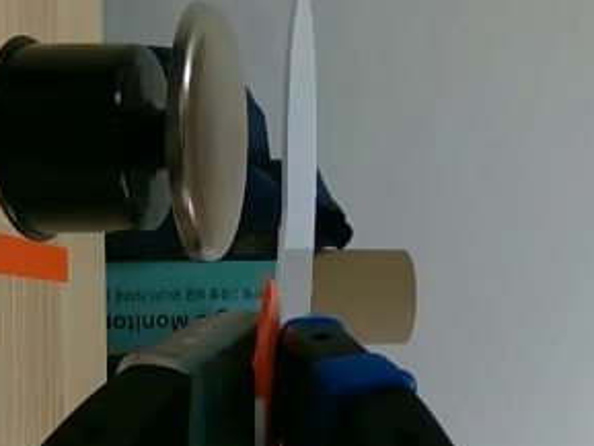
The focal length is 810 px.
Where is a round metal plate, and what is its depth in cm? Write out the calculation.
Position in the image: (206, 83)
Edges: (201, 257), (212, 7)
Size in the image = sqrt((212 - 201)**2 + (257 - 7)**2) = 250 px
True size ~ 4.7 cm
Depth = focal length * true size / size in the image = 810 * 4.7 / 250 = 15.2 cm
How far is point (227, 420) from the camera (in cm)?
11.3
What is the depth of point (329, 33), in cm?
100.9
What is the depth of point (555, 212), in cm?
115.9
